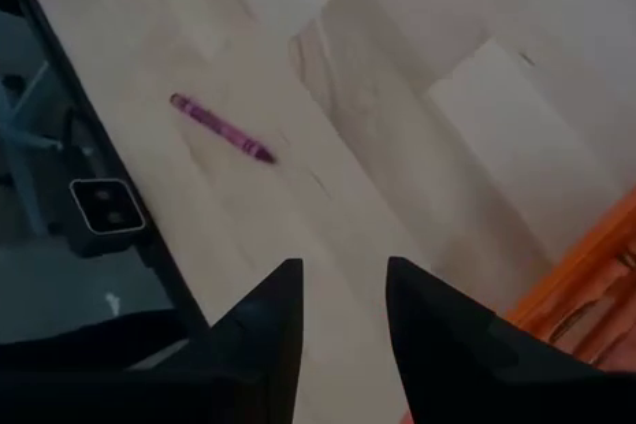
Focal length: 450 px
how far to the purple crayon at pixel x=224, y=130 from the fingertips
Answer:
I estimate 20.2 centimeters.
